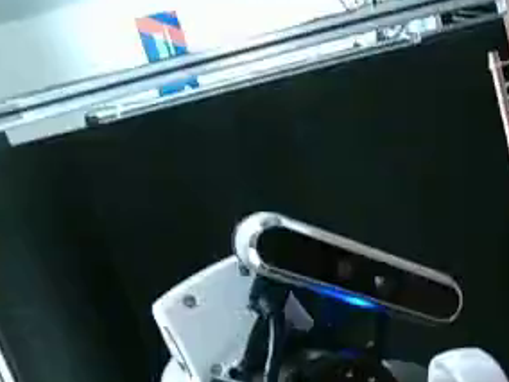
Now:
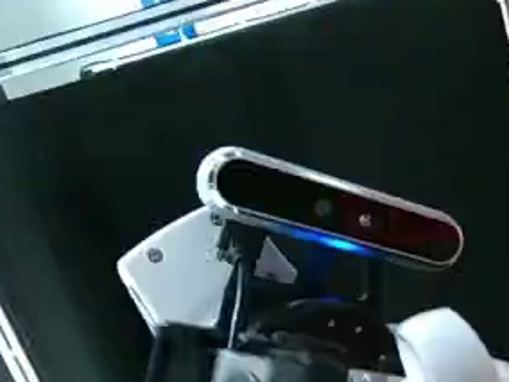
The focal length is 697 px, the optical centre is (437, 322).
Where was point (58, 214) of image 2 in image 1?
[58, 254]
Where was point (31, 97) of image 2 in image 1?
[38, 142]
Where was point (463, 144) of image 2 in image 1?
[454, 196]
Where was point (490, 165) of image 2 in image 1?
[479, 218]
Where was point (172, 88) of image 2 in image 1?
[176, 137]
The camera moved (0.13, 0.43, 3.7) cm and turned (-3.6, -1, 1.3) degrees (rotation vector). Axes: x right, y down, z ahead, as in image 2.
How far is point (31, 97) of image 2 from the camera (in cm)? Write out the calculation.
Same point in image 1: (38, 142)
Lens distortion: too large to triangulate
Estimated depth ≈ 131.4 cm
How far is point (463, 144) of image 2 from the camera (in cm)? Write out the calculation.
Same point in image 1: (454, 196)
Lens distortion: small
Corrected for the turn = (454, 196) rotated by (3.6, 1, -1.3) degrees = (463, 150)
Parallax in y = 150 − 144 = 6 px, too small to triangulate
Estimated depth ≈ 154.0 cm
